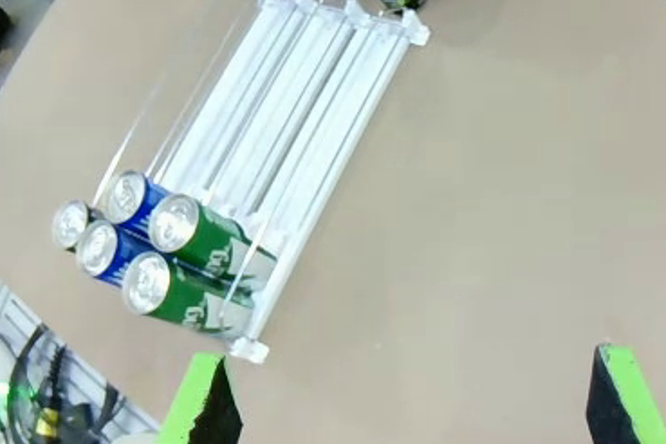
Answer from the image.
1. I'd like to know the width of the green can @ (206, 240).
Roughly 5.1 centimeters.
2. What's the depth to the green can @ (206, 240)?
Roughly 52.2 centimeters.
